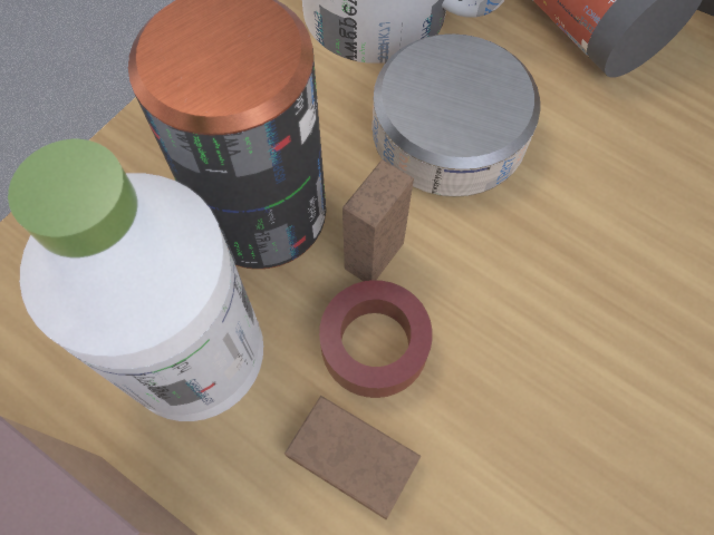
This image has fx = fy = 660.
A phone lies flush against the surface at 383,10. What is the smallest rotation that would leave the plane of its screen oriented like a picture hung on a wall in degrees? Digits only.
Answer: 0
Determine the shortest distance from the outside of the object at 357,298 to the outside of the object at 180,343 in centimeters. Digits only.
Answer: 3
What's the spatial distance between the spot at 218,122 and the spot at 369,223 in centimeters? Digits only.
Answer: 8
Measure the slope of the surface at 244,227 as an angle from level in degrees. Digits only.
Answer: 90
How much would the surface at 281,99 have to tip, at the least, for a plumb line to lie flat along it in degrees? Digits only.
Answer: 46
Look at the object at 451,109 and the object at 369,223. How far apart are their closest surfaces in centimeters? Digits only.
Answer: 3
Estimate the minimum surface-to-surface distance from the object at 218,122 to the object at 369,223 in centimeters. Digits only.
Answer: 2
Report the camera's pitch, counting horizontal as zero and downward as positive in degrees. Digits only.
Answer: 66
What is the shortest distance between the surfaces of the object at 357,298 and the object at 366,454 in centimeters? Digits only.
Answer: 1
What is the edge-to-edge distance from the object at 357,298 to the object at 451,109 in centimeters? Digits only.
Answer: 6
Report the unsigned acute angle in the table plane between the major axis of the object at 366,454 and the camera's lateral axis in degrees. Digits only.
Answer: 31
